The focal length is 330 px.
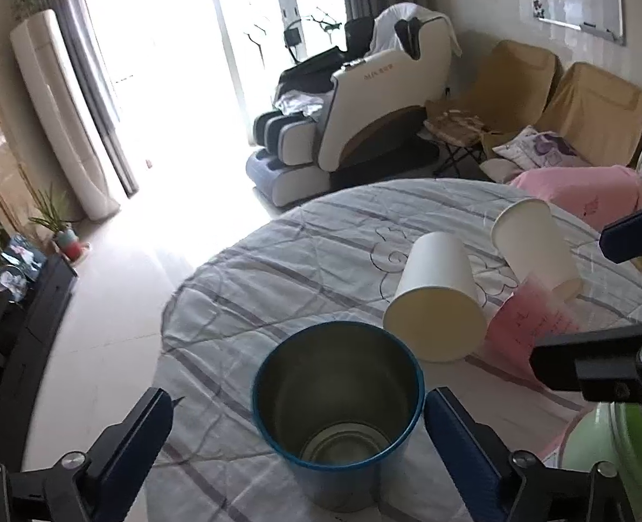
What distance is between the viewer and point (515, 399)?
19.6cm

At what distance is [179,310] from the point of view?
302 millimetres

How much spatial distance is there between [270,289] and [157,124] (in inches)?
114.73

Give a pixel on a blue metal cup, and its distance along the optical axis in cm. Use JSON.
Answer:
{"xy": [339, 418], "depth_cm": 17.2}

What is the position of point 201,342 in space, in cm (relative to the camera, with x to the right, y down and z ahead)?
(-10.2, 6.9, 26.6)

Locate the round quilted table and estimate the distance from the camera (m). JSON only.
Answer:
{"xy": [282, 256], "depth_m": 0.338}

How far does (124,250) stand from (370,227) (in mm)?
1793

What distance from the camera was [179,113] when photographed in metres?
2.543

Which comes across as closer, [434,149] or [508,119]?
[508,119]

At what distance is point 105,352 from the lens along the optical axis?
113.9cm

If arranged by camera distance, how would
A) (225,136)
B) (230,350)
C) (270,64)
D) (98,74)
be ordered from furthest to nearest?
(225,136), (270,64), (98,74), (230,350)

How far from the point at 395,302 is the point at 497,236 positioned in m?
0.148

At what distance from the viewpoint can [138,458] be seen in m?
0.070

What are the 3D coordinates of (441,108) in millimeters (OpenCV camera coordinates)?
(689, -877, 1670)

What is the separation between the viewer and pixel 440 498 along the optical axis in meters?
0.155

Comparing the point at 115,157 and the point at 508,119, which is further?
the point at 115,157

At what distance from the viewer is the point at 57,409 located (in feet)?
3.021

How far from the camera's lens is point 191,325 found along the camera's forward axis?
28.1 centimetres

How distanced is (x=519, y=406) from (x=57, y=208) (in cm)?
240.9
